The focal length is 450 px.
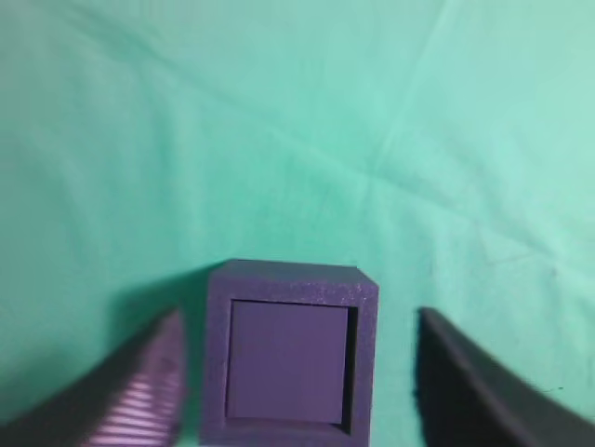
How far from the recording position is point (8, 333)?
29.4 cm

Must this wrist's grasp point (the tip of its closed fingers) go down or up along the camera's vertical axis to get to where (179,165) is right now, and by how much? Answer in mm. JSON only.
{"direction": "up", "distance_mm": 52}

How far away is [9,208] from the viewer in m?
0.295

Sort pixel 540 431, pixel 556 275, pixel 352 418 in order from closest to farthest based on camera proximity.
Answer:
pixel 540 431 < pixel 352 418 < pixel 556 275

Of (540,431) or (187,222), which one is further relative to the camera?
(187,222)

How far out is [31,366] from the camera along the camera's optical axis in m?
0.293

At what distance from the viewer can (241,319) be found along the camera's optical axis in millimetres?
221

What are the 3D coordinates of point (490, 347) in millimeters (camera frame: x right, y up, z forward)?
(121, -89, 290)

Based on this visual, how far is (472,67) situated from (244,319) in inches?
8.43

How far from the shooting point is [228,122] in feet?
0.964

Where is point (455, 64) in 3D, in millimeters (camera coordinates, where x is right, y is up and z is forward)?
(101, 92, 297)

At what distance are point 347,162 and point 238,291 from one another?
117 millimetres

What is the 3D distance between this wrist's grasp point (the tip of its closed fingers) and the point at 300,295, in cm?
9.8

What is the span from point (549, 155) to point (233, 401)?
9.51 inches

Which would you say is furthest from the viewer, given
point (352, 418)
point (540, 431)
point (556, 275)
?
point (556, 275)

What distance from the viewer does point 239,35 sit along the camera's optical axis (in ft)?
0.971

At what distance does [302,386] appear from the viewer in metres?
0.219

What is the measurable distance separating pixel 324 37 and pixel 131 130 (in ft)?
0.453

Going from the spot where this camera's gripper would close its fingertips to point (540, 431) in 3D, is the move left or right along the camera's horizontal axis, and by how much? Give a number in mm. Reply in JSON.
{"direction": "right", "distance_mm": 36}

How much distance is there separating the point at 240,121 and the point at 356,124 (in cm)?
7.5

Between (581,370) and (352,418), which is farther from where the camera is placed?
(581,370)

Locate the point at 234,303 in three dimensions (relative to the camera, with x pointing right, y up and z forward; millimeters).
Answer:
(-31, -47, 221)

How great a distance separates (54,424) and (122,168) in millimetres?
246

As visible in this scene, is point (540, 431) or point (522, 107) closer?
point (540, 431)

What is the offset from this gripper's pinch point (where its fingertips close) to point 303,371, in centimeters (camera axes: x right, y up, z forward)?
(0.3, -5.3, 9.8)

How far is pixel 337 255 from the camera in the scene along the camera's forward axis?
0.953ft

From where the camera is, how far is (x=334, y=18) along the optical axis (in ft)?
0.972
